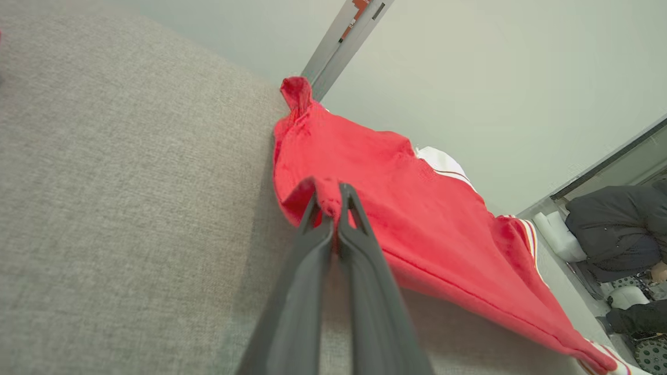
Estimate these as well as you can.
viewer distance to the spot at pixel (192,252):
14.3 centimeters
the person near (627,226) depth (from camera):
191.4 centimeters
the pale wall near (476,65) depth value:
67.0 centimeters
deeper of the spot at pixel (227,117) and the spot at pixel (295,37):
The spot at pixel (295,37)
